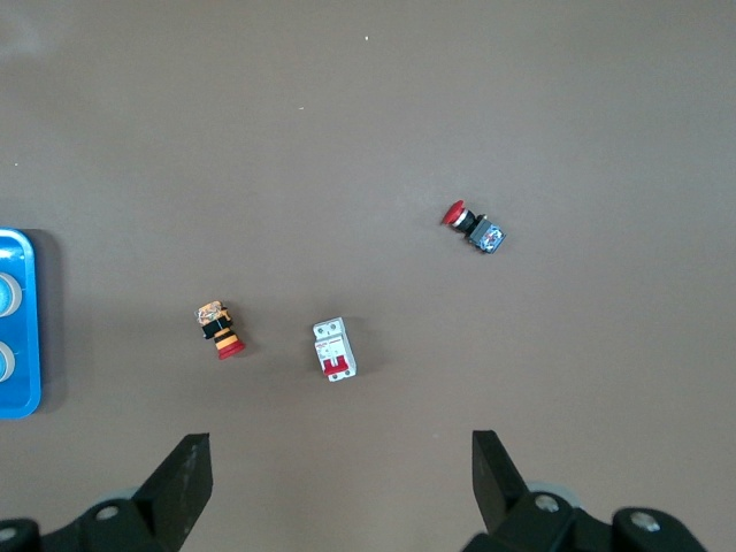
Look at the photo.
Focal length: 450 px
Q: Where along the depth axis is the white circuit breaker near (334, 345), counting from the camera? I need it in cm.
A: 56 cm
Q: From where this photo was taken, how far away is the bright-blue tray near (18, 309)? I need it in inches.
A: 25 in
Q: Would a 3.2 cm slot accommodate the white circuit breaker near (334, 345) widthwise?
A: no
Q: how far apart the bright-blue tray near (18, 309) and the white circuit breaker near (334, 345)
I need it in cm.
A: 46 cm
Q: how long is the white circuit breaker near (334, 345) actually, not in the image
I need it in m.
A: 0.08 m
